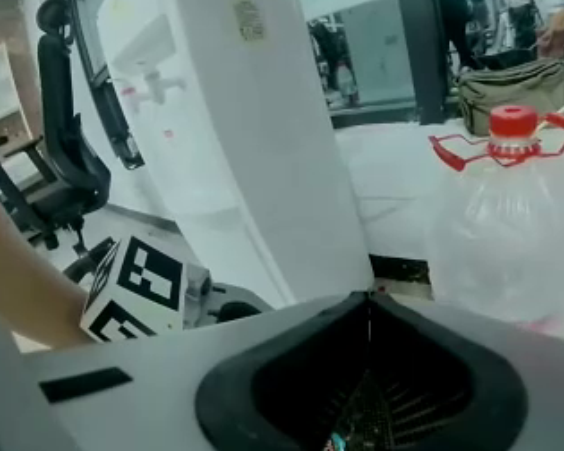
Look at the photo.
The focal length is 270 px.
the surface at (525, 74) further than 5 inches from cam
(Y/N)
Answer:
Y
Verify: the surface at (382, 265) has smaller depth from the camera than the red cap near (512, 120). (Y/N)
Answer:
N
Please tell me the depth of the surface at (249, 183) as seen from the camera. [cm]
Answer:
42 centimetres
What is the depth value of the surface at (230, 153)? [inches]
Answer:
15 inches
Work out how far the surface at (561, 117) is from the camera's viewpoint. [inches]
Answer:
9 inches
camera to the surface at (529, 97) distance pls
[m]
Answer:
0.35 metres
